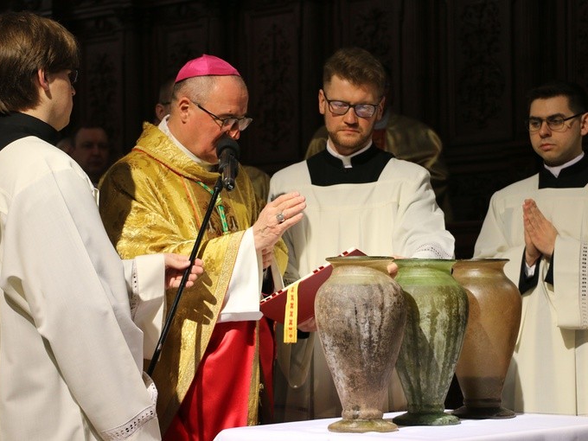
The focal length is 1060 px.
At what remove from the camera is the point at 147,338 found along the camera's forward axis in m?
3.88

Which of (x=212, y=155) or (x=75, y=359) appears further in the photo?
(x=212, y=155)

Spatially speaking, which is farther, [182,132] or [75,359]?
[182,132]

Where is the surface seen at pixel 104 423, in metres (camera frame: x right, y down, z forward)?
(-0.58, 0.62, 3.27)

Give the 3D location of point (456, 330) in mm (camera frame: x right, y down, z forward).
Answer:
(518, 352, 3397)

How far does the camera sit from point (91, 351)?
326cm

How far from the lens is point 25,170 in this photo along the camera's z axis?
3338 millimetres

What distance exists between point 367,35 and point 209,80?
363 centimetres

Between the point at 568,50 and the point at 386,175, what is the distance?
274 centimetres

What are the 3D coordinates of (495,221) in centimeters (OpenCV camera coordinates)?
(105, 1, 553)

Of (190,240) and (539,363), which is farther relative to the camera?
(539,363)

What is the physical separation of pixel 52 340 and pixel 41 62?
932mm

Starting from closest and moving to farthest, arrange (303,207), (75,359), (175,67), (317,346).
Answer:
(75,359) → (303,207) → (317,346) → (175,67)

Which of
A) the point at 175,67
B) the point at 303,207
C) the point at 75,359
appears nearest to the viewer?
the point at 75,359

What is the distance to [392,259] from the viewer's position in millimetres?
3351

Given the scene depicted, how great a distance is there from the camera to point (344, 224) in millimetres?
4945

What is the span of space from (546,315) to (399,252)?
37.5 inches

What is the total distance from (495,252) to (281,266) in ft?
4.50

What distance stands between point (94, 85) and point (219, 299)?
16.8ft

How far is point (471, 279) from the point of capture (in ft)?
12.2

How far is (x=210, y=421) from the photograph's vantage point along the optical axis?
4091 mm

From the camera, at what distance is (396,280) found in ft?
11.4

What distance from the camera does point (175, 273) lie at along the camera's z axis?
382 centimetres
